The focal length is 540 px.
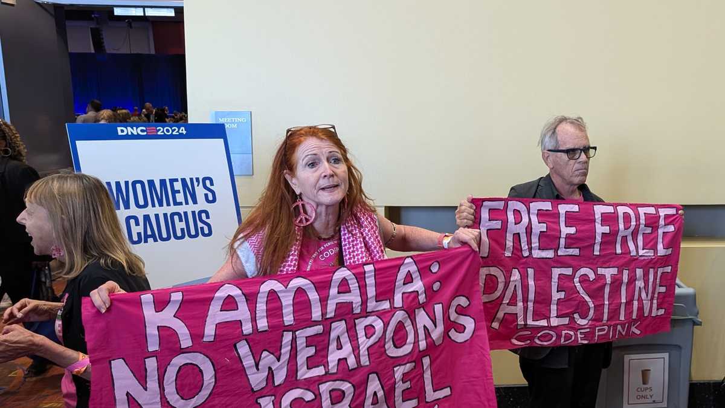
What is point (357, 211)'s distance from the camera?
6.05ft

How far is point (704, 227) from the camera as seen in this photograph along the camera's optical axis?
10.2 ft

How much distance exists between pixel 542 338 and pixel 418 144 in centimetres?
121

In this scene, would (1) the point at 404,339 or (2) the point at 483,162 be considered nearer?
(1) the point at 404,339

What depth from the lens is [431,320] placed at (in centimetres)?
174

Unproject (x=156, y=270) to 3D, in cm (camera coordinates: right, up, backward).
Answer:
(-94, -30, -246)

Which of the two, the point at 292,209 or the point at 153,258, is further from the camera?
the point at 153,258

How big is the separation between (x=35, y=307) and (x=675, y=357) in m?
2.67

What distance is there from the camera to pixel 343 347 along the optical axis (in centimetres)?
164

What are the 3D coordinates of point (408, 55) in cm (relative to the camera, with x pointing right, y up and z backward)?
(24, 78, -285)

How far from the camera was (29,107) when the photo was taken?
6219 millimetres

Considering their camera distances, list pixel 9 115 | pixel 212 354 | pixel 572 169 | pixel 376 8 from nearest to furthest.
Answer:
pixel 212 354 < pixel 572 169 < pixel 376 8 < pixel 9 115

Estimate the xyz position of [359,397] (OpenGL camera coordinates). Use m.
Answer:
(-0.01, -0.59, -1.64)

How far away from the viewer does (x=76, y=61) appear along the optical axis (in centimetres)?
1328

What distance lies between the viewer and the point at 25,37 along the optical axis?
20.2 ft

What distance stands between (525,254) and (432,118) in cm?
100

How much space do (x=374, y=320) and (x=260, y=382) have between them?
0.38m

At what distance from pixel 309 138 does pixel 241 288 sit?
532 mm

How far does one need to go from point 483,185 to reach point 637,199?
87 cm

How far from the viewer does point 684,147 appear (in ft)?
9.68

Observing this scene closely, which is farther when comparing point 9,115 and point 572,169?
point 9,115

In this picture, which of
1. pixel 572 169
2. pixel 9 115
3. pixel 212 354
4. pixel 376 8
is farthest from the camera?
pixel 9 115

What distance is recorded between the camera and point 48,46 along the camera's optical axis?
6887 millimetres
